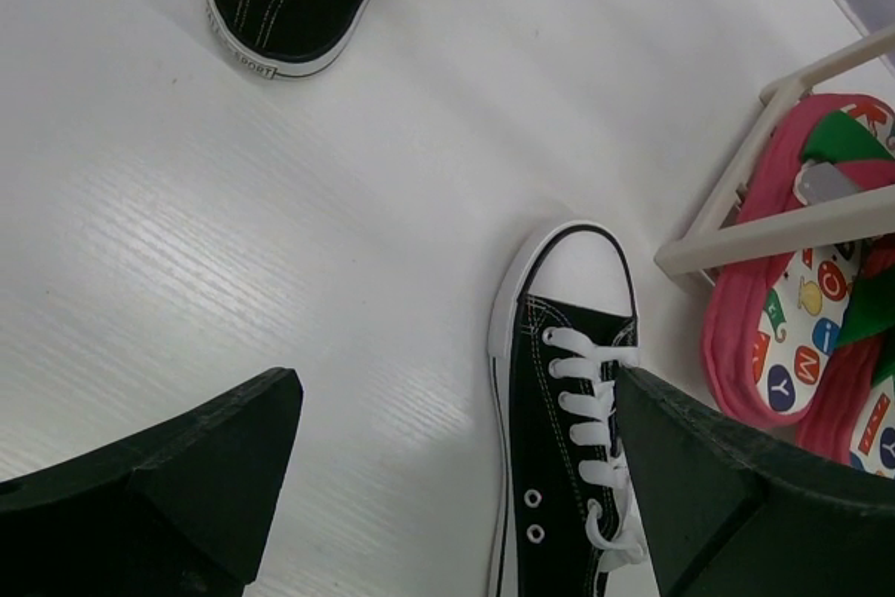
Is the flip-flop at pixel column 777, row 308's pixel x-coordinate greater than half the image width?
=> Yes.
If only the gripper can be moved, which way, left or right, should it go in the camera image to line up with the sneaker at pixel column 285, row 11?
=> Left.
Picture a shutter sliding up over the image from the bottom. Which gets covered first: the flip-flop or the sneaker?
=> The flip-flop.
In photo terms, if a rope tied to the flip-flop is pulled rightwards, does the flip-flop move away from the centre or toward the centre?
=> Away from the centre.
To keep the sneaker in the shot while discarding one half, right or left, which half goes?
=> Right.
